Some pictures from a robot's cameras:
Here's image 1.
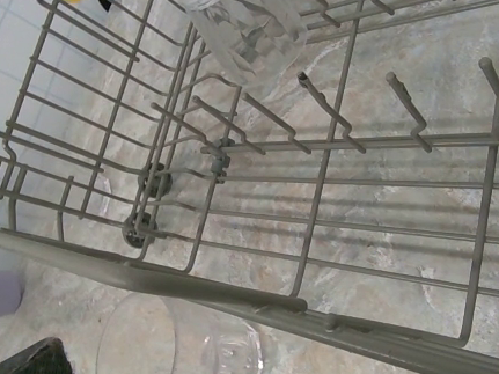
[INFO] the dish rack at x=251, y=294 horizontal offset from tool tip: 11 mm left
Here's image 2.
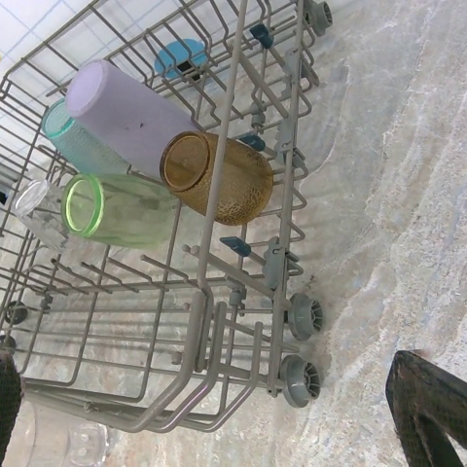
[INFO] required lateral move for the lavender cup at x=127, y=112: left
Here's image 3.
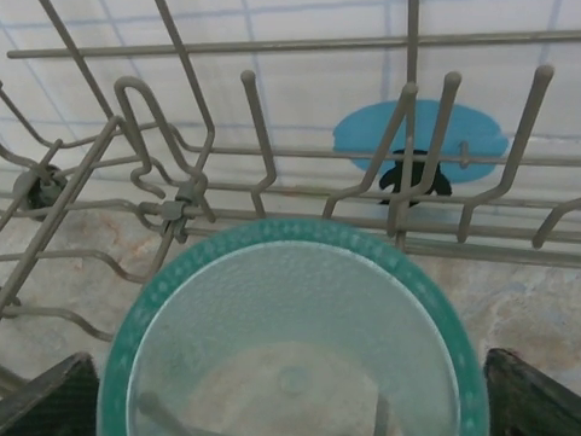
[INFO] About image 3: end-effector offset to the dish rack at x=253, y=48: 18 mm left, then 40 mm up, then 173 mm forward
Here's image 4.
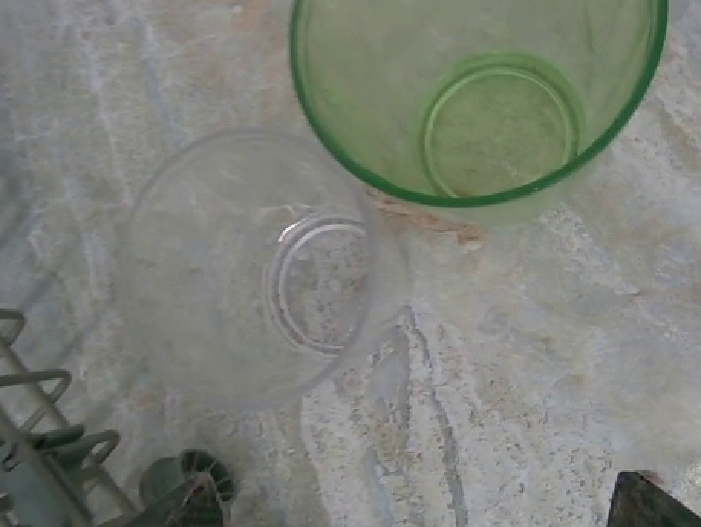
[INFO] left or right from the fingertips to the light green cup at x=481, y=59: right
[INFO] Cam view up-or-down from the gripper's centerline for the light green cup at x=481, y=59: up
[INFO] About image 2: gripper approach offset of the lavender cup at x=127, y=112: 303 mm
